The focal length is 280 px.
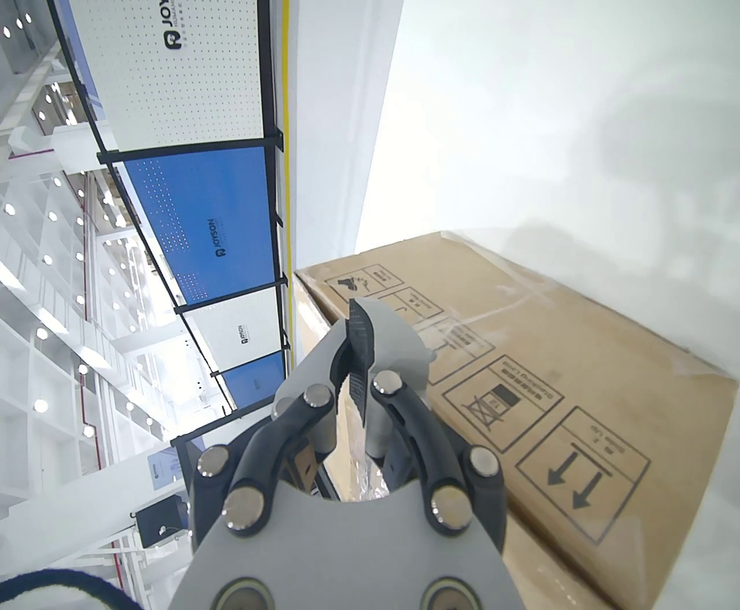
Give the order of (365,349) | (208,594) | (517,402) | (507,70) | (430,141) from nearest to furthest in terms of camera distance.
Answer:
(208,594) < (365,349) < (517,402) < (507,70) < (430,141)

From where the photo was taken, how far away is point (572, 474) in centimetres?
10.4

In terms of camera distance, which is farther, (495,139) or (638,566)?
(495,139)

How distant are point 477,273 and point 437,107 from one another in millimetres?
164

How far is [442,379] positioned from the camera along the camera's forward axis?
0.444ft

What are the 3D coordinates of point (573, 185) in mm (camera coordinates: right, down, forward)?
(145, -83, 180)

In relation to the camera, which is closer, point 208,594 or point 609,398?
point 208,594

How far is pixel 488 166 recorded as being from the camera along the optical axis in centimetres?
22.5

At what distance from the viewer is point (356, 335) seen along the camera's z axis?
0.107 m

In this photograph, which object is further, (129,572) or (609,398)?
(129,572)

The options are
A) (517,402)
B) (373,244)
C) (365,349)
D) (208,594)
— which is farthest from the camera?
(373,244)

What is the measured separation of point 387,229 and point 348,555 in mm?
358

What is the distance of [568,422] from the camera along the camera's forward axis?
119 millimetres

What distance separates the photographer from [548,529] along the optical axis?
0.300ft

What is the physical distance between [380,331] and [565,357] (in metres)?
0.118

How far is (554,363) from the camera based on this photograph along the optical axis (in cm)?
14.4

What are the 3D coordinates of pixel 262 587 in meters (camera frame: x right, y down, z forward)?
(-0.017, 0.048, 0.046)

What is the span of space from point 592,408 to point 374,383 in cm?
11.5

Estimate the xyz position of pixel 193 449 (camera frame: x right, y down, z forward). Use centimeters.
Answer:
(-45.6, 38.7, 74.9)

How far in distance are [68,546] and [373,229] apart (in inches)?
155.74

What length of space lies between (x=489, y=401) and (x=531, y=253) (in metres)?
0.152

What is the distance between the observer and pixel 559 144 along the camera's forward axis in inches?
6.99

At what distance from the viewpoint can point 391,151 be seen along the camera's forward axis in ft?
1.031
